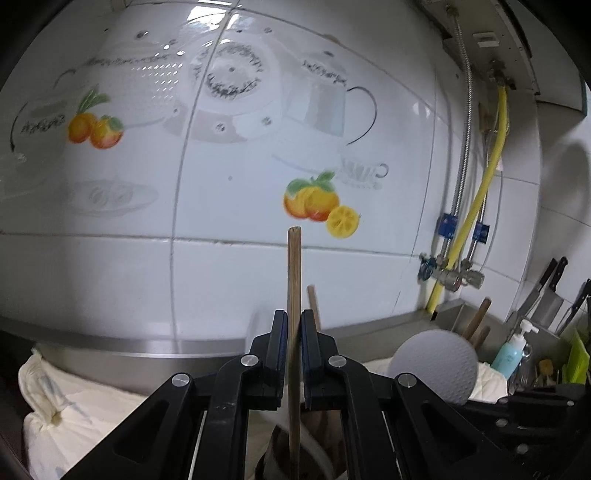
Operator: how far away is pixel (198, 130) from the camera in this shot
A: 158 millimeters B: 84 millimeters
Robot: A
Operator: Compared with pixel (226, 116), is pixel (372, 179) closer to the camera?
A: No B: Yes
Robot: A
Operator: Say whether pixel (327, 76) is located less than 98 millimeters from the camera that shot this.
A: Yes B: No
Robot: B
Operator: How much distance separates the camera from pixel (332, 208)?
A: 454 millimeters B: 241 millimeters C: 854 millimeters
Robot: B
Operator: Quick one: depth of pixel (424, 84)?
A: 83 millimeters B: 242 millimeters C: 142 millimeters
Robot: B
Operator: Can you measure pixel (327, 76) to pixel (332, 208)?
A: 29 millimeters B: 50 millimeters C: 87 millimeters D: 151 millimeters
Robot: D
